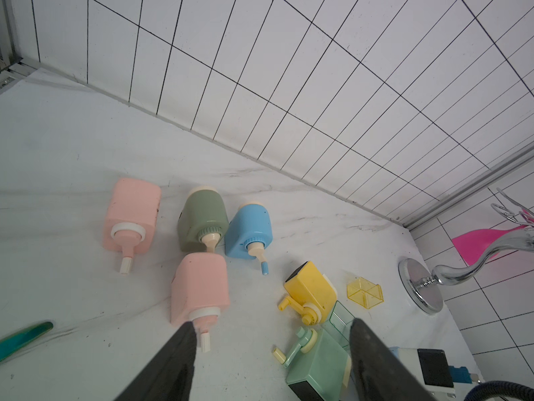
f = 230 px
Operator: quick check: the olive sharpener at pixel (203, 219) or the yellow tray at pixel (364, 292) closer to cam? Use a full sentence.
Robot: Comparing how far the olive sharpener at pixel (203, 219) and the yellow tray at pixel (364, 292) are from the camera, the nearer is the olive sharpener.
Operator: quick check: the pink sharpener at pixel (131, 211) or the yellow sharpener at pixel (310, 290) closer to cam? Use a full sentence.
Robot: Comparing how far the pink sharpener at pixel (131, 211) and the yellow sharpener at pixel (310, 290) are from the camera, the nearer is the pink sharpener.
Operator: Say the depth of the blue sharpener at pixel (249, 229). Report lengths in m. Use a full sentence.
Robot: In this image, the depth of the blue sharpener at pixel (249, 229) is roughly 0.340 metres.
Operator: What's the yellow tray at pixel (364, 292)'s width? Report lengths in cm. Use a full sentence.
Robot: To fit around the yellow tray at pixel (364, 292), the fingers should spread 5.3 centimetres.
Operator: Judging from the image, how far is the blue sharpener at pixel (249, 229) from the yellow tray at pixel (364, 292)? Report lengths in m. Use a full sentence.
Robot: The straight-line distance between the blue sharpener at pixel (249, 229) and the yellow tray at pixel (364, 292) is 0.295 metres.
